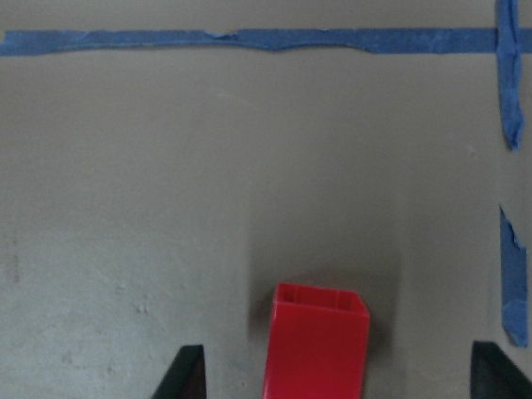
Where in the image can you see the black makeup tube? Not visible
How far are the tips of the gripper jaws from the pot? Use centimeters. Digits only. No pot visible
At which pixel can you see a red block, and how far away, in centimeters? (316,361), 13.8 centimeters
